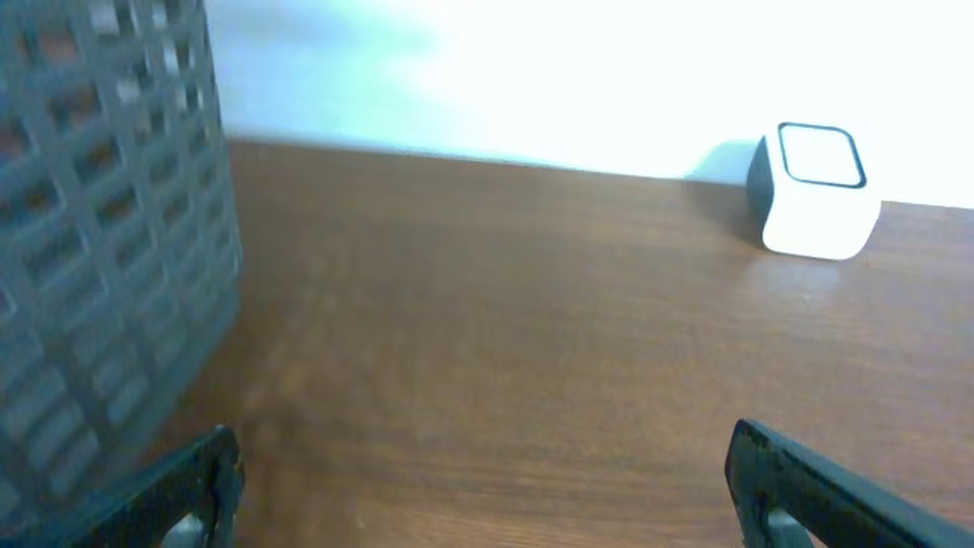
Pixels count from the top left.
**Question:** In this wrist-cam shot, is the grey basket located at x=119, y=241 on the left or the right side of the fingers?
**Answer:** Left

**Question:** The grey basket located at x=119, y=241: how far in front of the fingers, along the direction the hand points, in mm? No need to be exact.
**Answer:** ~135 millimeters

